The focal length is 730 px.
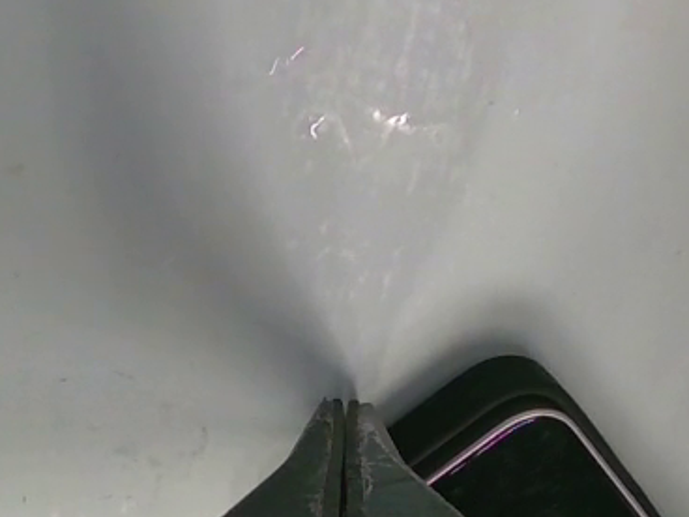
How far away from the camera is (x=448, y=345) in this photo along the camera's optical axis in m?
0.15

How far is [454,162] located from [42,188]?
0.226 ft

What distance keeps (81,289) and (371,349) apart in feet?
0.18

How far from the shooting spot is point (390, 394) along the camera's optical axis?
150 millimetres

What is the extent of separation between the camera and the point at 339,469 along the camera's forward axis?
0.11 metres

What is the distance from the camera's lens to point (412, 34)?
121 mm

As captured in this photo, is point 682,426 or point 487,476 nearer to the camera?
point 487,476

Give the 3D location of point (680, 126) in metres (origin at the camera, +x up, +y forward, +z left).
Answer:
(0.025, 0.142, -0.065)

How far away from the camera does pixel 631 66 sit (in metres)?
0.14

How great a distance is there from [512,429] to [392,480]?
5.3 centimetres

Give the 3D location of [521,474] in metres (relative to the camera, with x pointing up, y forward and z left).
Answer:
(-0.046, 0.151, -0.037)

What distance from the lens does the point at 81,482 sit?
5.45 inches

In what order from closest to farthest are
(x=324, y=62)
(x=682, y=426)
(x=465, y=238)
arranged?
(x=324, y=62) < (x=465, y=238) < (x=682, y=426)

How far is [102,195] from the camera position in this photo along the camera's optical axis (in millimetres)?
118

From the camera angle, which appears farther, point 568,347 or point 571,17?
point 568,347

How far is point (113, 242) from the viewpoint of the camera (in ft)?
0.40

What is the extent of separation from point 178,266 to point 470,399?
0.208 ft

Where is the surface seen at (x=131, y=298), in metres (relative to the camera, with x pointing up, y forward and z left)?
(-0.007, 0.127, 0.037)

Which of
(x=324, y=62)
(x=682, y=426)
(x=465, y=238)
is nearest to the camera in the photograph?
(x=324, y=62)

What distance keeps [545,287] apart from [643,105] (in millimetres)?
39

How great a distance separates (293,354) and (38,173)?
0.06 m

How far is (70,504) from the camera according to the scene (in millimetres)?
140
